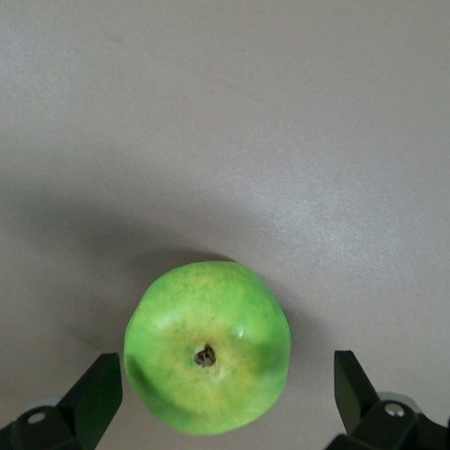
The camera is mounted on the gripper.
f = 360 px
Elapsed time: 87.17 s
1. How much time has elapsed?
The elapsed time is 87.17 s.
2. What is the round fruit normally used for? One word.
Eating
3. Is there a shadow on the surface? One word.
Yes
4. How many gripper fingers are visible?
Two fingers
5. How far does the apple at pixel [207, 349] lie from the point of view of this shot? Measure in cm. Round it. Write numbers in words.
Fourteen centimetres
